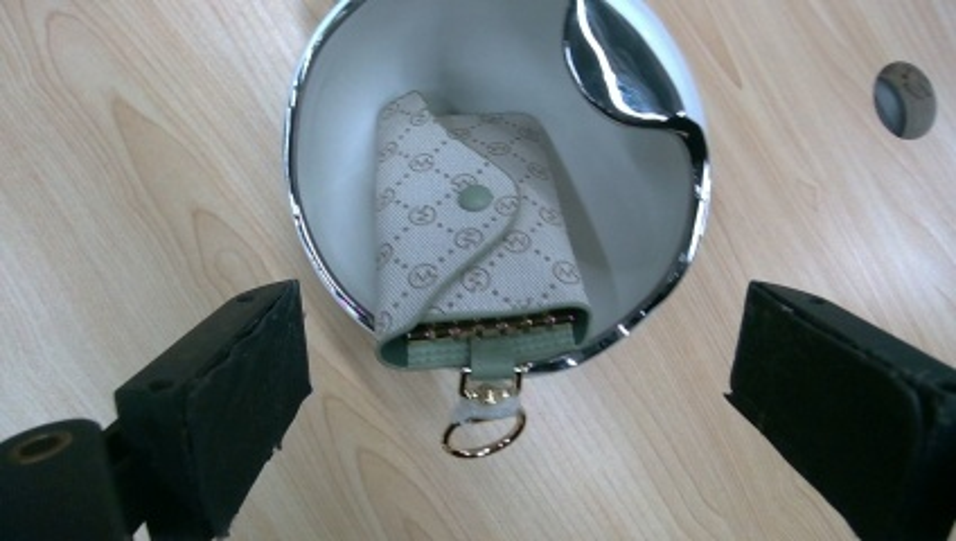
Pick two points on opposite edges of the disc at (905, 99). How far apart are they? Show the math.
True span ≈ 4.9 cm
Endpoints: (905, 61), (905, 138)
Span in the image = 138 - 61 = 77 px
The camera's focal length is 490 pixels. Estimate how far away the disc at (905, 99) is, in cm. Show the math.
Distance from the camera = focal length · true span / span in the image = 490 · 4.9 / 77 = 31.2 cm
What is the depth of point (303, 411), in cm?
21.4
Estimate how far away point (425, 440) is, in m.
0.225
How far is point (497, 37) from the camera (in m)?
0.190
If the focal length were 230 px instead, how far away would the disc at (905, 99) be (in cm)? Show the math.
Distance from the camera = focal length · true span / span in the image = 230 · 4.9 / 77 = 14.6 cm
